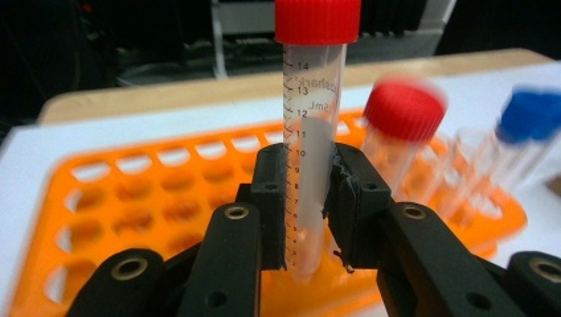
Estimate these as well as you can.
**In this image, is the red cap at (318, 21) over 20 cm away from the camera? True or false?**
false

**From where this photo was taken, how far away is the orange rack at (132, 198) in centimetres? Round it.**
15 cm

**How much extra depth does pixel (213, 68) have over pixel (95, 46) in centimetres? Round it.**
39 cm

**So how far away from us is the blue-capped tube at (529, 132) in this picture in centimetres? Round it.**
11 cm

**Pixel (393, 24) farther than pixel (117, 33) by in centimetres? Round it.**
61 cm

